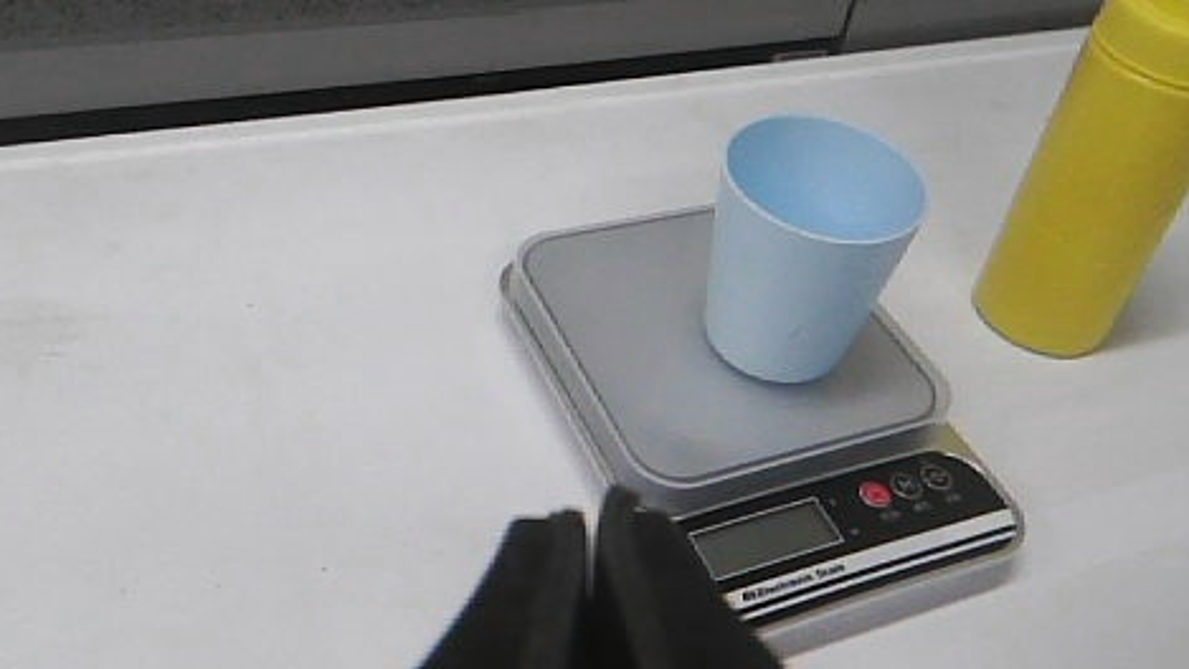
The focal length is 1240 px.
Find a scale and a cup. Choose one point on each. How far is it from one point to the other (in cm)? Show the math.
Scale: at (835, 510), depth: about 45.9 cm
Cup: at (820, 201), depth: about 48.2 cm
Offset in the image plane: about 11.6 cm
Depth offset = 48.2 - 45.9 = 2.3 cm
Distance = sqrt(offset in the image plane^2 + depth offset^2) = sqrt(11.6^2 + 2.3^2) = 11.8 cm
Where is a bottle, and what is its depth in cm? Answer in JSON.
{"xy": [1180, 34], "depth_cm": 46.8}
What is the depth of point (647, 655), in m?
0.092
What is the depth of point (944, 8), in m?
0.780
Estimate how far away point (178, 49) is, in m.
0.596
